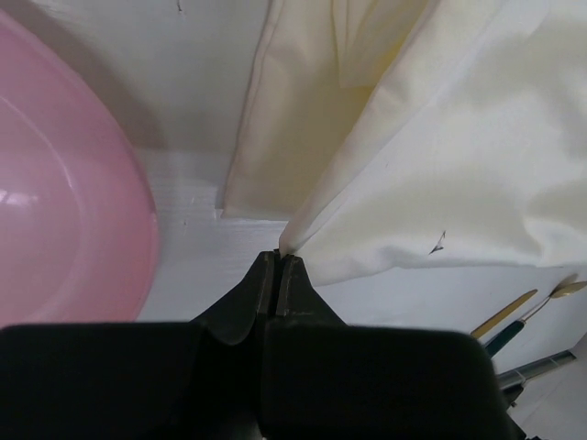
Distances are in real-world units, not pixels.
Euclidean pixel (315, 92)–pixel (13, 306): 175 millimetres
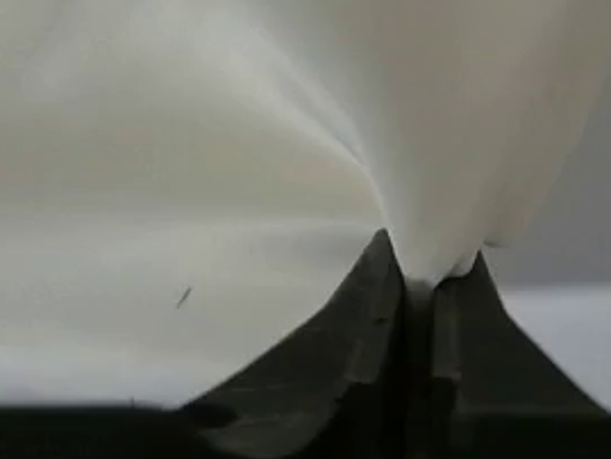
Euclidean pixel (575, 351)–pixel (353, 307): 237 millimetres
